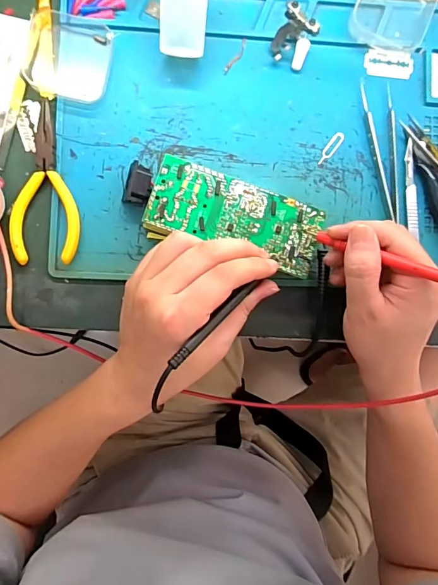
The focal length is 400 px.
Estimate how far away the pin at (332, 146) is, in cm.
34.1
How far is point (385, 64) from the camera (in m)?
0.346
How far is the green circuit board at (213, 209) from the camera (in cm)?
31.9
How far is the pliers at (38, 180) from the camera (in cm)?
31.7
